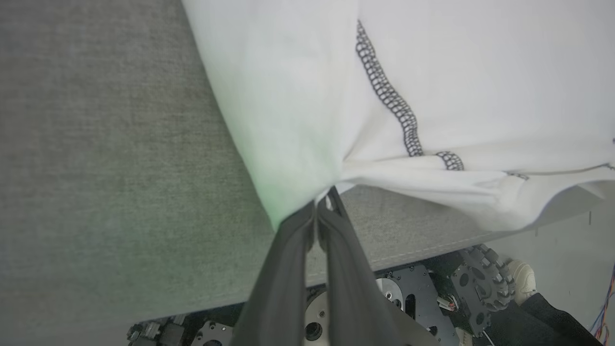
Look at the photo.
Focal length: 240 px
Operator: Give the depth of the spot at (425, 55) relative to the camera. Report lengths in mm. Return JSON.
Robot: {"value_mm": 130}
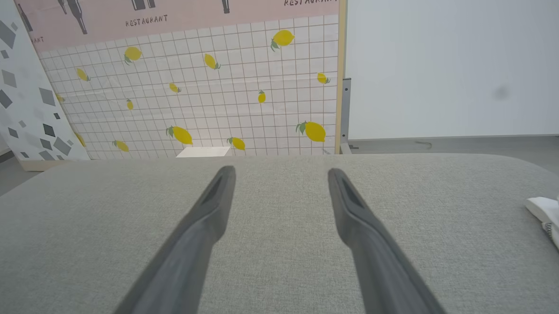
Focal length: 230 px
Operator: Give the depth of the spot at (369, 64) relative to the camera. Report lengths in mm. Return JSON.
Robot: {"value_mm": 959}
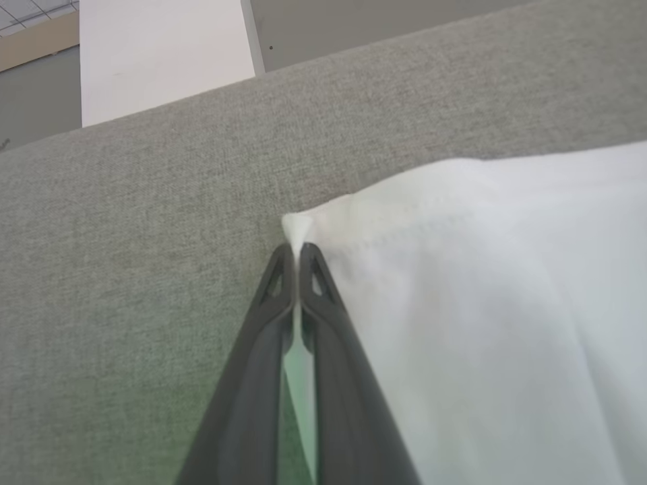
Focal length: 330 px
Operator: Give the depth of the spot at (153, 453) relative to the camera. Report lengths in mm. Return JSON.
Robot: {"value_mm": 98}
